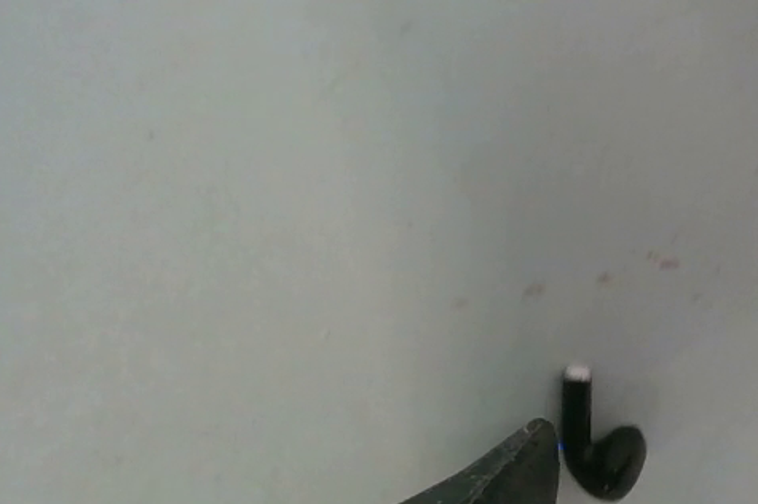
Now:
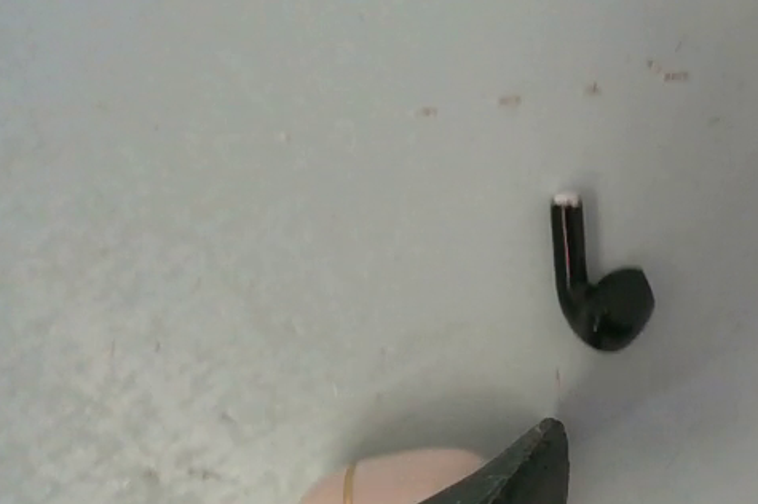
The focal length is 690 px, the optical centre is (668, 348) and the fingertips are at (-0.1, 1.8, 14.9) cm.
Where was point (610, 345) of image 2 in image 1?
[612, 493]
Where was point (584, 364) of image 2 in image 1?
out of view
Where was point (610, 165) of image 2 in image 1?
[614, 341]
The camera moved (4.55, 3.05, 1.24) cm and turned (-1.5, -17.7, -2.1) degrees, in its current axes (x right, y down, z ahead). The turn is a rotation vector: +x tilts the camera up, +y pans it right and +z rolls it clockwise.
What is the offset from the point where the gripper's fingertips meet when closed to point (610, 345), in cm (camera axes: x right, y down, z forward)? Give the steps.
In image 1: (612, 493)
Lens distortion: small
With the camera's turn undone = (612, 493) rotated by (1.5, 17.7, 2.1) degrees = (823, 479)
Disparity in x = 823 - 610 = 213 px
Pixels from centre = 823 - 668 = 155 px
Depth = (focal length * move right - pixels from centre * move ahead) / disparity = (690 * 4.55 - 155 * 1.24) / 213 = (3139.5 - 192.2) / 213 = 2947.3 / 213 = 13.8 cm
Right of the camera = (x - centre x) * depth / focal length = (610 - 668) * 13.8 / 690 = -1.2 cm
Down from the camera = (y - centre y) * depth / focal length = (345 - 348) * 13.8 / 690 = -0.1 cm
From the fingertips = (right, down, depth) - fingertips = (-1.2, -0.1, 13.8) - (-0.1, 1.8, 14.9) = (-1.1, -1.9, -1.1) cm
If I closed now, would that point be between the fingertips? no
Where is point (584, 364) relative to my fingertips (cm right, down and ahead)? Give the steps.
In image 1: out of view, so can't triangulate
Estimated depth ≈ 14.8 cm
Right of the camera = (x - centre x) * depth / focal length = (584 - 668) * 14.8 / 690 = -1.8 cm
Down from the camera = (y - centre y) * depth / focal length = (364 - 348) * 14.8 / 690 = 0.3 cm
From the fingertips = (right, down, depth) - fingertips = (-1.8, 0.3, 14.8) - (-0.1, 1.8, 14.9) = (-1.7, -1.5, -0.1) cm
If I closed now, would that point be between the fingertips? maybe
